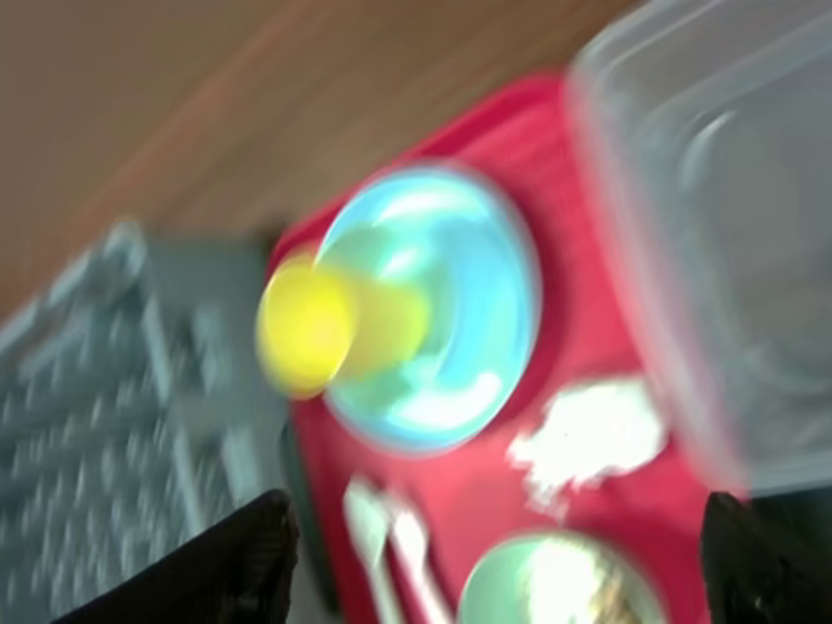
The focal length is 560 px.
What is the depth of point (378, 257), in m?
0.401
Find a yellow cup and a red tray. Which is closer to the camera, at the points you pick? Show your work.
Yellow cup: at (342, 321), depth ≈ 31.0 cm
Red tray: at (508, 139), depth ≈ 36.0 cm
Compare the depths: 31.0 < 36.0
Answer: yellow cup
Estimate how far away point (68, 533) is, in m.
0.560
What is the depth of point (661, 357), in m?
0.221
